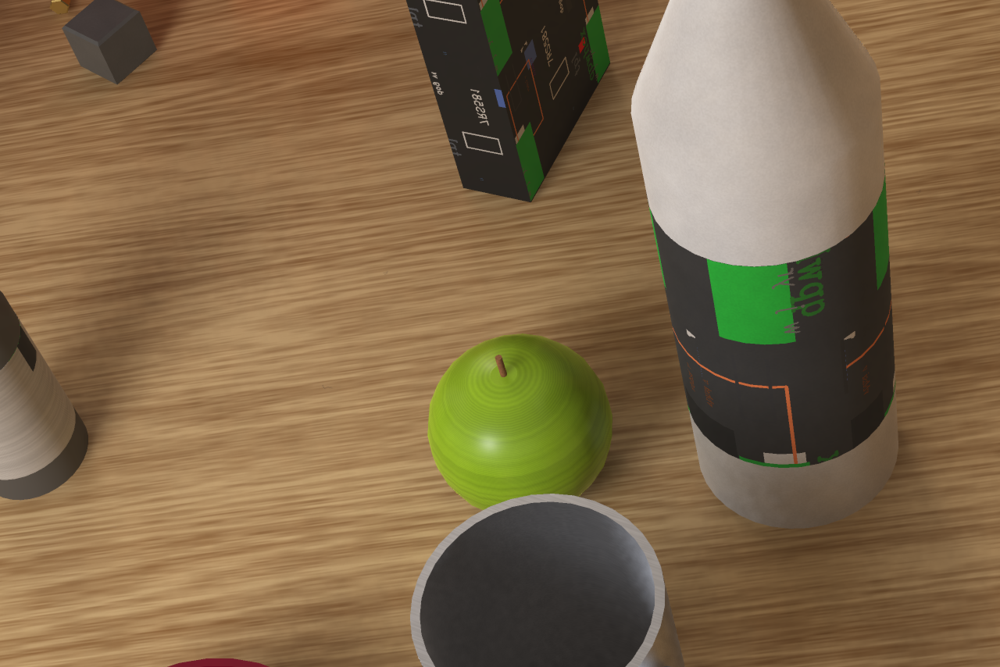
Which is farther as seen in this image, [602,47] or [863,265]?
[602,47]

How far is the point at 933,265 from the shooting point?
2.460ft

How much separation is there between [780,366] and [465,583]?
125 mm

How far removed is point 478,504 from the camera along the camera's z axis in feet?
2.25

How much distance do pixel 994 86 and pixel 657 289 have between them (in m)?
0.18

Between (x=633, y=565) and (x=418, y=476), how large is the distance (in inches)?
6.78

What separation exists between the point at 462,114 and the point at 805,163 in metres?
0.27

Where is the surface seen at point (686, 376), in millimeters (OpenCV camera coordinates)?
(66, 15, 653)

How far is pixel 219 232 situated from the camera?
841mm

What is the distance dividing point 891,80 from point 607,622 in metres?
0.32

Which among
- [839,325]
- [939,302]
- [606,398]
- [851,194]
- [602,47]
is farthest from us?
[602,47]

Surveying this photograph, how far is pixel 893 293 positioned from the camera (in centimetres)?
74.5

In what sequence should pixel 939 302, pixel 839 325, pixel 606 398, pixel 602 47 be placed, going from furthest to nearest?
pixel 602 47, pixel 939 302, pixel 606 398, pixel 839 325

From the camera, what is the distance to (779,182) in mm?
543

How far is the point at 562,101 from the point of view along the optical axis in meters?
0.82

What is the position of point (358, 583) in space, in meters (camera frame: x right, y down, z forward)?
(-0.054, 0.095, 0.708)

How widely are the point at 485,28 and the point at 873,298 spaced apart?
213mm

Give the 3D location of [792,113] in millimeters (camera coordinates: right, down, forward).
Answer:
(84, -63, 534)

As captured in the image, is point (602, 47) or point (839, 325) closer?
point (839, 325)

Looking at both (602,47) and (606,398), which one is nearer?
(606,398)

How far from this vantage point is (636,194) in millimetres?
806

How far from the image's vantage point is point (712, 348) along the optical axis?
24.25 inches

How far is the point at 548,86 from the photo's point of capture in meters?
0.80
